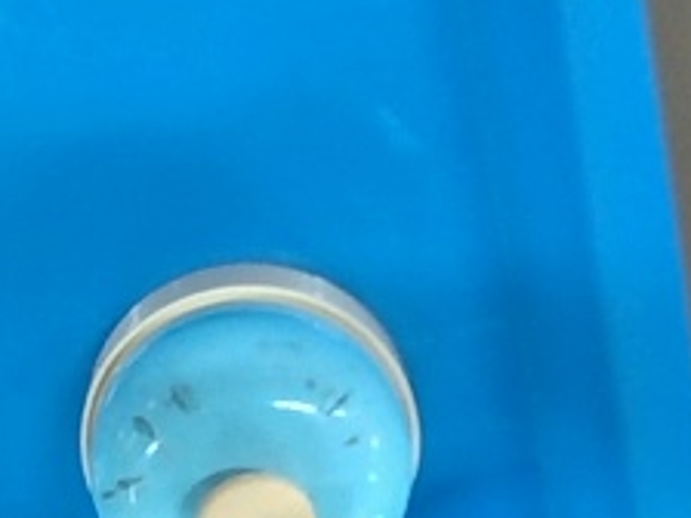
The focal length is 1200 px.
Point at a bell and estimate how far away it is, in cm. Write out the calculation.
Location: (251, 445)
Edges: (81, 442), (421, 442)
Size in the image = 421 - 81 = 340 px
Physical size ≈ 6.1 cm
Depth = focal length × physical size / size in the image = 1200 × 6.1 / 340 = 21.5 cm
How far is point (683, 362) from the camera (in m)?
0.202
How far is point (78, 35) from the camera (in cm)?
22.2
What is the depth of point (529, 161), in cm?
21.1
